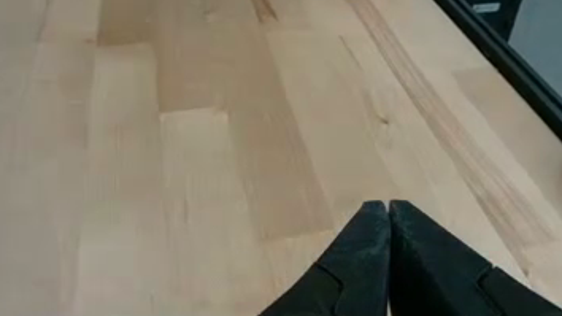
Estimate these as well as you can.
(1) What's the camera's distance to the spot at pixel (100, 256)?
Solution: 293 millimeters
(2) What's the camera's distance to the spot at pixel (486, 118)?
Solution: 375 millimeters
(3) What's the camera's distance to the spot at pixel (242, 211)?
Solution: 313 millimeters
